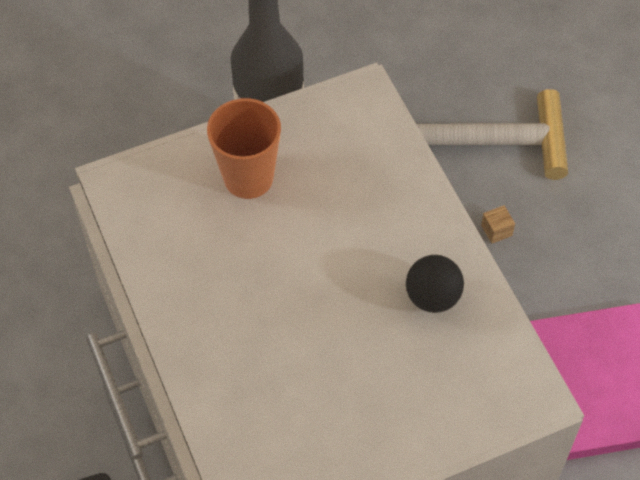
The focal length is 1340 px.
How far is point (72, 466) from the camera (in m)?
1.363
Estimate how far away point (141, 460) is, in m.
1.300
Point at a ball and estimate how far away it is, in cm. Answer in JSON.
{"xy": [434, 283], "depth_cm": 115.7}
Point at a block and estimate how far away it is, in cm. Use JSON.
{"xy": [498, 224], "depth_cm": 147.6}
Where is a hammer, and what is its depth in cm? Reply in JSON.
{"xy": [513, 134], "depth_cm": 154.2}
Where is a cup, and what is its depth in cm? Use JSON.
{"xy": [245, 138], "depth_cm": 125.7}
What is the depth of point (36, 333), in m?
1.441
